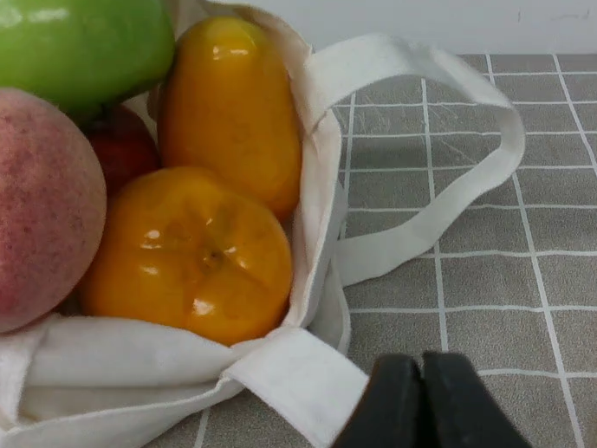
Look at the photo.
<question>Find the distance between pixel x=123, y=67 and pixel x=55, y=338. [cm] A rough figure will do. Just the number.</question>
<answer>10</answer>
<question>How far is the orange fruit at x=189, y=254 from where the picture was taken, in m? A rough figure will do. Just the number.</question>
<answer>0.29</answer>
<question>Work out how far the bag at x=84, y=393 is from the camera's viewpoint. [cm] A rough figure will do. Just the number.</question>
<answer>28</answer>
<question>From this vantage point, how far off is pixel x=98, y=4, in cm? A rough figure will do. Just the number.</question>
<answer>29</answer>
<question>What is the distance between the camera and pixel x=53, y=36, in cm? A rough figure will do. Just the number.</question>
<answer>28</answer>
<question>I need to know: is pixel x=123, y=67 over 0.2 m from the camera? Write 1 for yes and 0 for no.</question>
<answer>1</answer>
